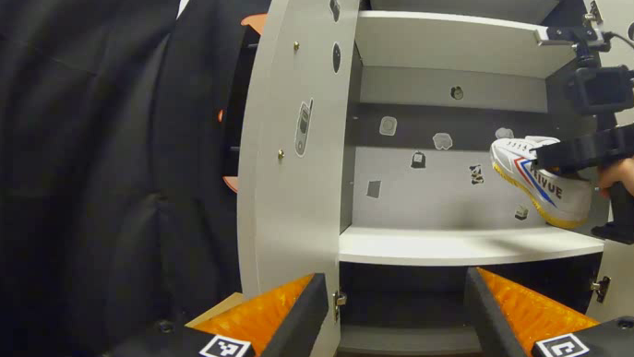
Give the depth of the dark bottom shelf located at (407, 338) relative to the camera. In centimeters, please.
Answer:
45.3 centimeters
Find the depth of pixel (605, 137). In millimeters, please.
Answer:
170 millimeters
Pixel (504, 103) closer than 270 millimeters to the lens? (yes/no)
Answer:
No
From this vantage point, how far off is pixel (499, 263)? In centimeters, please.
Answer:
36.8 centimeters
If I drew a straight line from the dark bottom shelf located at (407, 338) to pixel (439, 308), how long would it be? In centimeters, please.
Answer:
15.3 centimeters
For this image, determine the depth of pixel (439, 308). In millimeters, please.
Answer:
562 millimeters
